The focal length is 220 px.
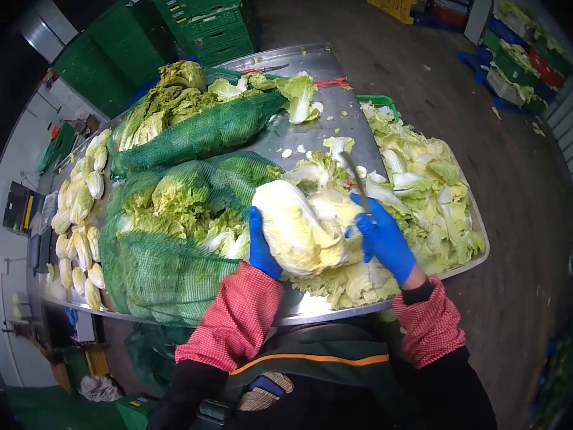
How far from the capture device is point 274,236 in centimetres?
34.0

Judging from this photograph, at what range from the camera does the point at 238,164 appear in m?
0.539

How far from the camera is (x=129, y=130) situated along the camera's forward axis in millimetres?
611

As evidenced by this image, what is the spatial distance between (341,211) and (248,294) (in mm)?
307

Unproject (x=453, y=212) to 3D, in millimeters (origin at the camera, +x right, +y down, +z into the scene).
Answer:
(629, -15, 654)

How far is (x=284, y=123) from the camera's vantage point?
0.718 metres

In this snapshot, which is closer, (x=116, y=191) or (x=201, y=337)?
(x=201, y=337)

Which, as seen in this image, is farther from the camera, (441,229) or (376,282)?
(441,229)

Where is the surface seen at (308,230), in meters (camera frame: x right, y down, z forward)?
(0.033, 0.023, 0.327)

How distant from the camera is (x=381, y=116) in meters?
1.126

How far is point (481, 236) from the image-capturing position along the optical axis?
1.971 feet

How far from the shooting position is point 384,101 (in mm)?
1201

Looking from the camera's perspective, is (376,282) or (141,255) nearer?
(141,255)

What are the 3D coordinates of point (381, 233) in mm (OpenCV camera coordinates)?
(137, 26, 295)

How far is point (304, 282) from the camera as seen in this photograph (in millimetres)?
486

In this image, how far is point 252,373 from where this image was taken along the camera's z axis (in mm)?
231

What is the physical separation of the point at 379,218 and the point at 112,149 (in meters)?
0.930

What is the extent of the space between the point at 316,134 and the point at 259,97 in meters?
0.233

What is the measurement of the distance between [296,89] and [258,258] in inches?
24.54

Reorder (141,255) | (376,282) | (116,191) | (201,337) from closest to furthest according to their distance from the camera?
(201,337)
(141,255)
(376,282)
(116,191)

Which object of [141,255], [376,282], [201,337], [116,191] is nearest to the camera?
[201,337]

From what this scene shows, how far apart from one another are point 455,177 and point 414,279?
2.013 feet

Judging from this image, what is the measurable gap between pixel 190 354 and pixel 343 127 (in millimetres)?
723
